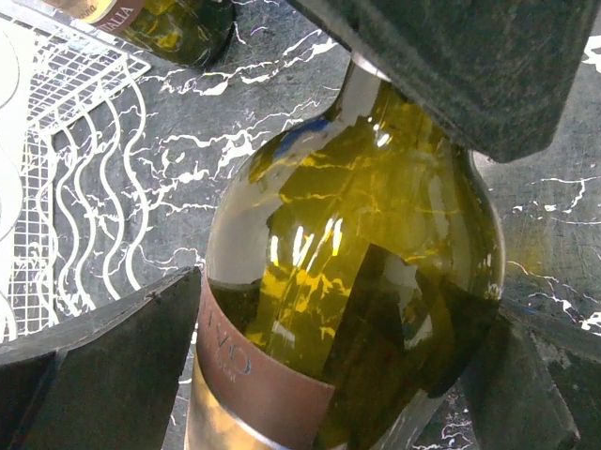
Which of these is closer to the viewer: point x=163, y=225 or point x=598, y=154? point x=598, y=154
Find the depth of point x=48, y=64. 0.520 m
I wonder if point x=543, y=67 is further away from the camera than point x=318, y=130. no
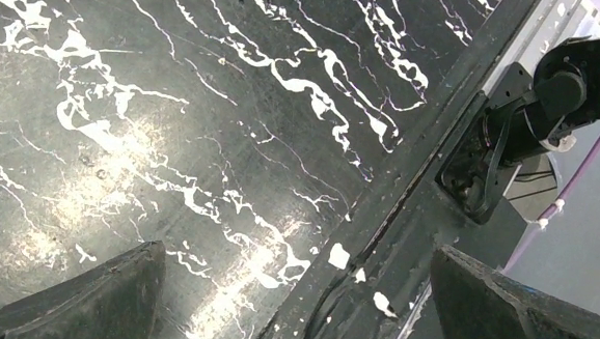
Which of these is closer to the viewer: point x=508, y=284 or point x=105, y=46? point x=508, y=284
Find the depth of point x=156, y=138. 0.336 m
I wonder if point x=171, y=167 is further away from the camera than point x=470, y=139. no
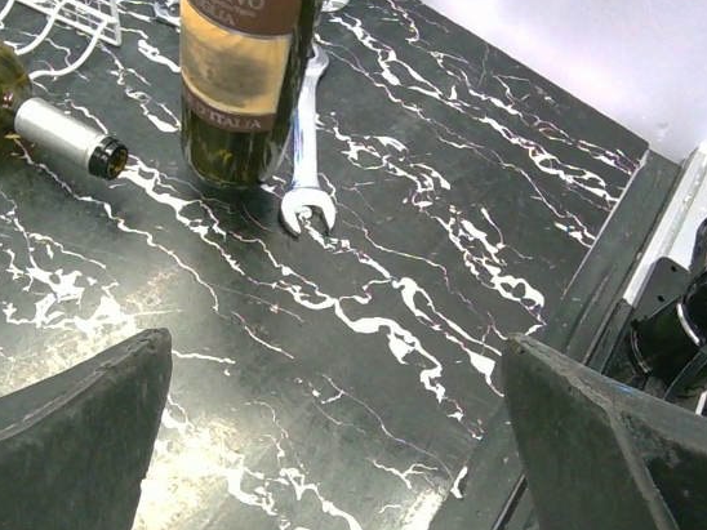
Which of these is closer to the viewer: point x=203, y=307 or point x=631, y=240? point x=203, y=307
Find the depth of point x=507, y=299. 0.436 m
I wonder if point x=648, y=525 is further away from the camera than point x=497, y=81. no
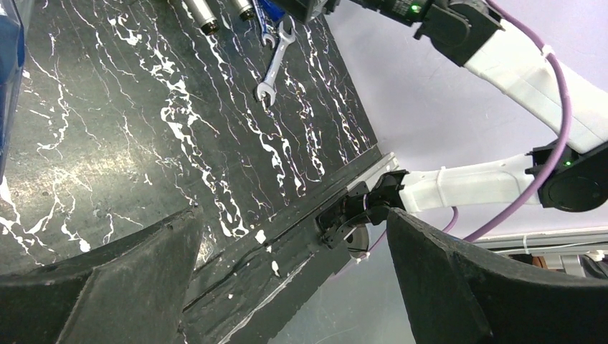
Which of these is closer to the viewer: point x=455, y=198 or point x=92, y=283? point x=92, y=283
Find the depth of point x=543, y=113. 0.371 m
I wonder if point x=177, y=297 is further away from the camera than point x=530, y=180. no
